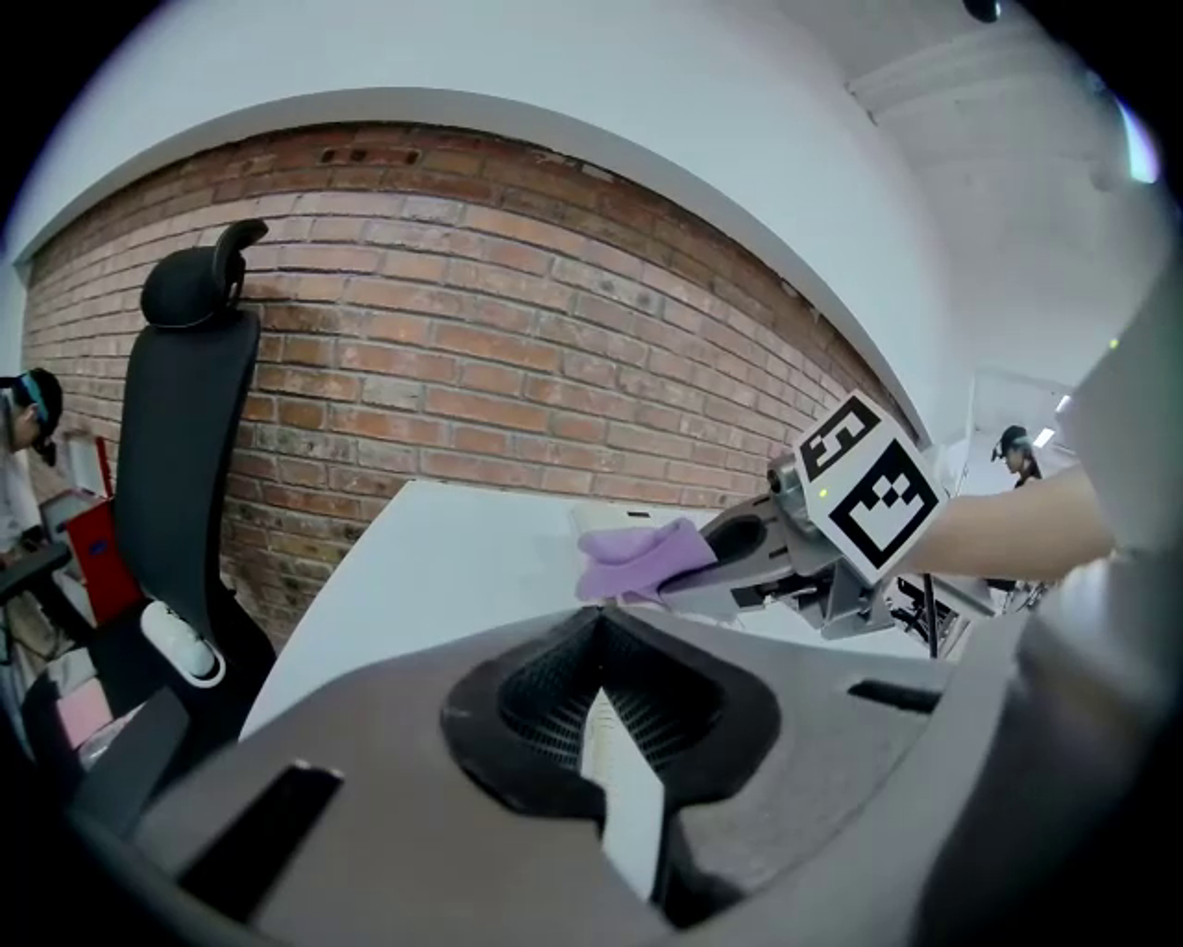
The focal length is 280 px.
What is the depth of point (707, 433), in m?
0.683
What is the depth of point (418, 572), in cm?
26.8
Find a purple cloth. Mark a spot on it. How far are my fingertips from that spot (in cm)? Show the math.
Where the fingertips would meet: pixel (613, 600), depth: about 11.0 cm
Purple cloth: pixel (631, 563), depth: about 20.2 cm
Forward = object depth - fingertip depth = 20.2 - 11.0 = 9.2 cm
Right of the fingertips: about 1.9 cm
Down from the fingertips: about 1.5 cm
Straight-line distance = sqrt(forward^2 + right^2 + down^2) = sqrt(9.2^2 + 1.9^2 + 1.5^2) = 9.5 cm
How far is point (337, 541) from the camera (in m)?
0.463
